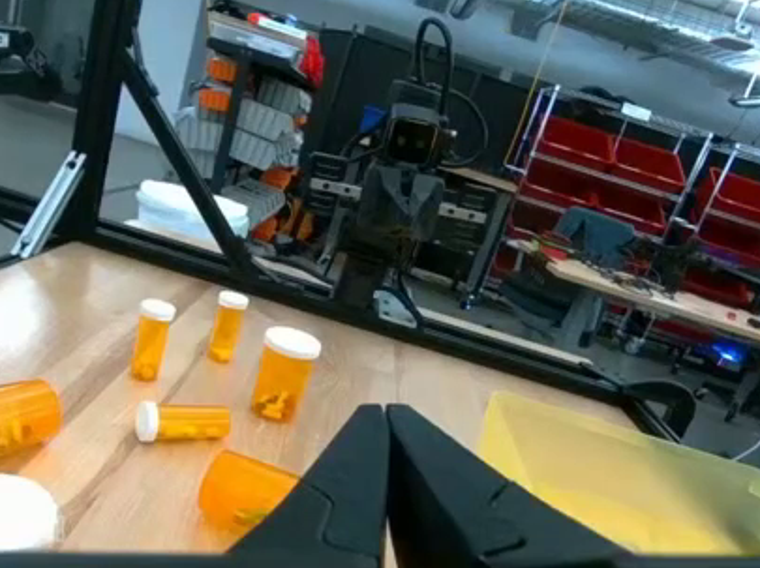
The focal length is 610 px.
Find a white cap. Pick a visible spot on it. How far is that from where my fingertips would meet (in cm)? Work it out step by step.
Where the fingertips would meet: pixel (380, 427), depth ≈ 10.9 cm
White cap: pixel (288, 340), depth ≈ 47.2 cm
Ahead = object depth - fingertip depth = 47.2 - 10.9 = 36.3 cm
Right of the fingertips ≈ -3.6 cm
Down from the fingertips ≈ -0.6 cm
Straight-line distance = √(ahead² + right² + down²) = √(36.3² + (-3.6)² + (-0.6)²) = 36.5 cm
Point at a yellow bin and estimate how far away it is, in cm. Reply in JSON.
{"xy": [670, 499], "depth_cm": 50.5}
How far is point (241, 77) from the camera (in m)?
2.654
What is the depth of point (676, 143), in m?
4.541
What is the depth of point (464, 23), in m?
4.835
